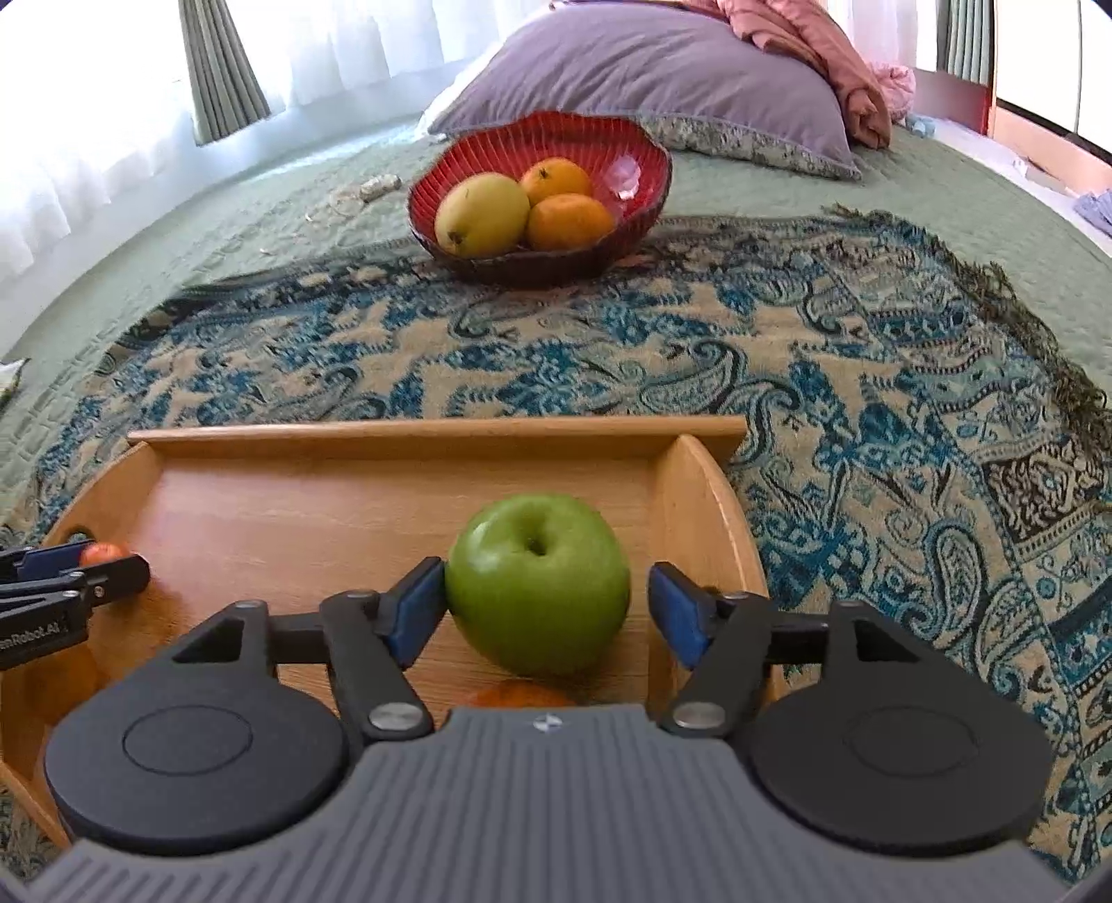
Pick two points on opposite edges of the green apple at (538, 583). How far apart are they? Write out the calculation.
Physical size ≈ 5.0 cm
Opposite edges: (538, 493), (538, 678)
Size in pixels = 678 - 493 = 185 px
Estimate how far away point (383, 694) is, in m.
0.06
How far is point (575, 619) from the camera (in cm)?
12.1
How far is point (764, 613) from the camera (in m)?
0.09
